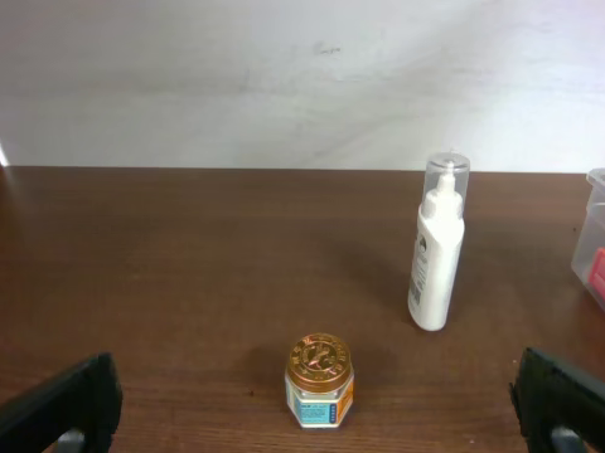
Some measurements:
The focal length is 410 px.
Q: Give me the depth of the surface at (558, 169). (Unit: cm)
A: It's 59.6 cm away.
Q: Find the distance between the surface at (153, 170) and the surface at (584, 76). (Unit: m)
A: About 0.638 m apart.
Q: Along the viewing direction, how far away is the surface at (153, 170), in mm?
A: About 658 mm from the camera.
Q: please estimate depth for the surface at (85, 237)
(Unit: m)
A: 0.490 m from the camera.
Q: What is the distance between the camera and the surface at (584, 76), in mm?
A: That's 526 mm.
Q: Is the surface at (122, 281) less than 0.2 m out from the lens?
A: no
